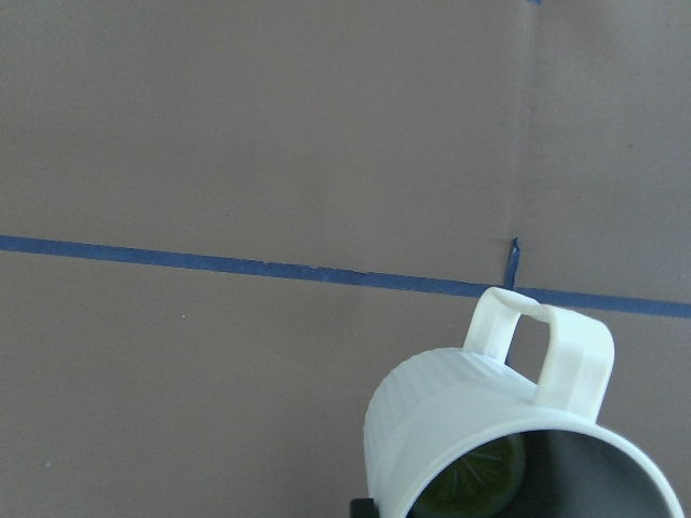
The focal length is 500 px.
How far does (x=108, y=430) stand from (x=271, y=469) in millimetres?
110

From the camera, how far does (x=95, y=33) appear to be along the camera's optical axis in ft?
1.135

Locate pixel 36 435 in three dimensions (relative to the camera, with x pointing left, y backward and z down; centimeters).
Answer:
(20.3, -32.8, 11.4)

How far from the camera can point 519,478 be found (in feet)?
0.638

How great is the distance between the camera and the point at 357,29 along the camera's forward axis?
0.352 m

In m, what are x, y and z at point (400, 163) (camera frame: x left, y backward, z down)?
(-0.037, -0.347, -0.068)

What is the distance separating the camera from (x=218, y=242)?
0.340m

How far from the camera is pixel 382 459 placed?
0.166 m

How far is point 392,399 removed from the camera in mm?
195

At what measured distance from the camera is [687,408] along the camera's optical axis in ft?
1.118

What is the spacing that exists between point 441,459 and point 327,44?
300 mm

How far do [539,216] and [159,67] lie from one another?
0.924ft

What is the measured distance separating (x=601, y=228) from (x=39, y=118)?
1.291ft

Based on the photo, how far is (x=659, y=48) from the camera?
14.07 inches

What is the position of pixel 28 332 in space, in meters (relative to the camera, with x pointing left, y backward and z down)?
(0.211, -0.332, 0.047)

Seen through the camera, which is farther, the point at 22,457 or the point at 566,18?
the point at 566,18

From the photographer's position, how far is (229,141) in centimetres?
34.4

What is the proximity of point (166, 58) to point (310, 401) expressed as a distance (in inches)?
10.02

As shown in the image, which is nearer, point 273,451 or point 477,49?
point 273,451

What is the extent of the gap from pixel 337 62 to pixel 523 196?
6.28 inches

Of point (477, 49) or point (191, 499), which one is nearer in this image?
point (191, 499)
